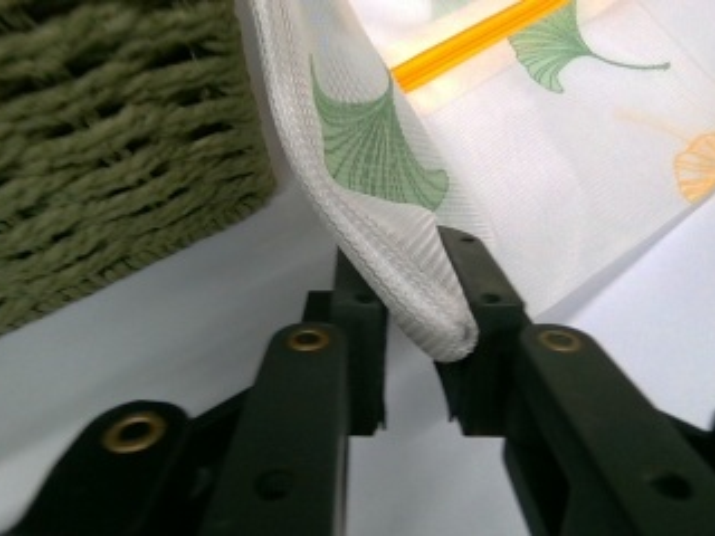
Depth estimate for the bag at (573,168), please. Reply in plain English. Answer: The distance between the lens and the bag at (573,168) is 16 cm.
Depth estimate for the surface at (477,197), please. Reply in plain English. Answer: The distance between the lens and the surface at (477,197) is 15 cm.
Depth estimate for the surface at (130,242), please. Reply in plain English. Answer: The distance between the lens and the surface at (130,242) is 13 cm.
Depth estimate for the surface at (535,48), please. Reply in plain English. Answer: The distance between the lens and the surface at (535,48) is 17 cm.
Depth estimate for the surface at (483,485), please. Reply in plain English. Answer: The distance between the lens and the surface at (483,485) is 14 cm.
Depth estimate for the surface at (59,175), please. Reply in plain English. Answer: The distance between the lens and the surface at (59,175) is 10 cm.
